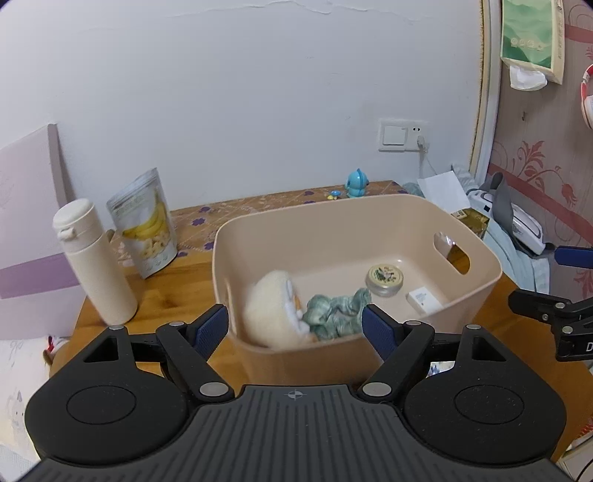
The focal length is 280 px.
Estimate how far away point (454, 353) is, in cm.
8.5
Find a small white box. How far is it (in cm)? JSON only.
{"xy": [423, 301], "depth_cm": 34.4}
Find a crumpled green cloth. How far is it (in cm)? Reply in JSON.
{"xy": [333, 311], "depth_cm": 33.0}
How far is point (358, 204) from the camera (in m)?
0.376
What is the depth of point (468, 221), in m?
0.425
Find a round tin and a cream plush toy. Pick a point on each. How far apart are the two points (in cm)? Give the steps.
Round tin: pixel (385, 279), depth ≈ 37.6 cm
Cream plush toy: pixel (268, 308), depth ≈ 29.7 cm
Difference in the image plane ≈ 15.8 cm
Depth difference = 37.6 - 29.7 = 7.9 cm
Distance = √(difference in the image plane² + depth difference²) = √(15.8² + 7.9²) = 17.7 cm
